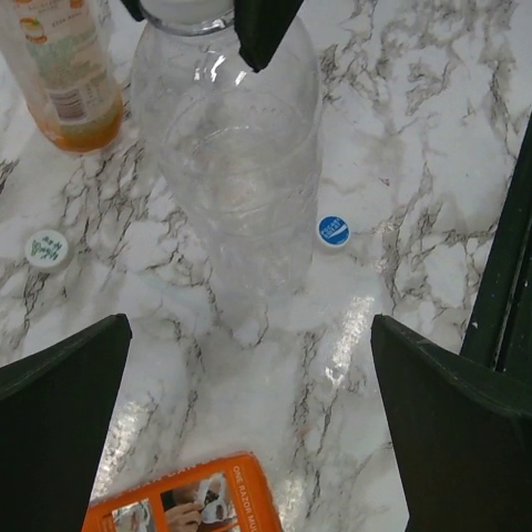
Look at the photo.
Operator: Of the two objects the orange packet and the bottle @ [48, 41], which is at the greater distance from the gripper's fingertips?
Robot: the bottle
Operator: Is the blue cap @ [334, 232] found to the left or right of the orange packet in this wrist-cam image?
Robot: right
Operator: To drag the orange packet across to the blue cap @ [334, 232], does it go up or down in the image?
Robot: up
